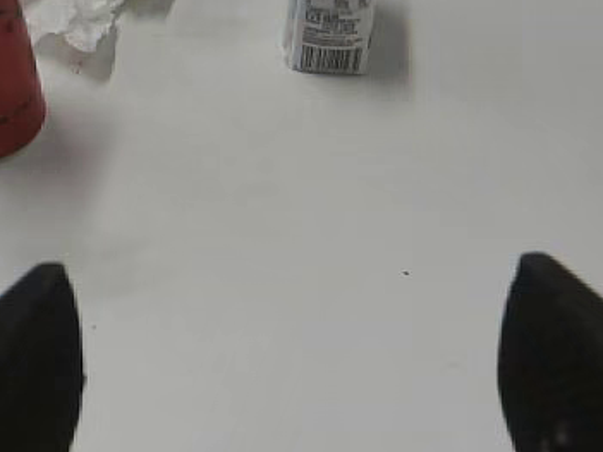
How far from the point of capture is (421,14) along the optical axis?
0.462 metres

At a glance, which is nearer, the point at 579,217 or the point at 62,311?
the point at 62,311

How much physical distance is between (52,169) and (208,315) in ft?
0.337

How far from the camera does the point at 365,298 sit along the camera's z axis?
0.356 metres

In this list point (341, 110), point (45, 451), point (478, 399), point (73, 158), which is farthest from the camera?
point (341, 110)

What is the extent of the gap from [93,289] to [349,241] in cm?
11.0

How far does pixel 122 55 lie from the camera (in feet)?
1.390

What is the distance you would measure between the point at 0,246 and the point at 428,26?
250 millimetres

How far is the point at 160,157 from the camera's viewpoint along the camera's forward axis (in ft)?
1.277

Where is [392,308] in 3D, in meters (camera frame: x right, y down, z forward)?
(0.038, 0.034, 0.355)

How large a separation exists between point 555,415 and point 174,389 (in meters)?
0.239

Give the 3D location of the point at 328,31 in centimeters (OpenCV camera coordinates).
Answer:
(1.3, -9.4, 40.2)

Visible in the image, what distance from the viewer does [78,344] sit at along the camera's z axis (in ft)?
0.399

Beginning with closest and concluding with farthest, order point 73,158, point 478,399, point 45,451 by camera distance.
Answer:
point 45,451 < point 478,399 < point 73,158

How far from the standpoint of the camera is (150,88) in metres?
0.413

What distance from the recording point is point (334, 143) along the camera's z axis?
40.3 cm

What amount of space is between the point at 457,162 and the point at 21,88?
20.2cm

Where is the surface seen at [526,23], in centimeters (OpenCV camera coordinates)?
(12.6, -11.4, 46.6)

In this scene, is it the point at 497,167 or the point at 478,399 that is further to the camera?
the point at 497,167

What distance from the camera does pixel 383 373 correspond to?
0.338 metres

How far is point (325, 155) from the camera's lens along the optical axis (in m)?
0.398

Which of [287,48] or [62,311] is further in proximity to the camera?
[287,48]
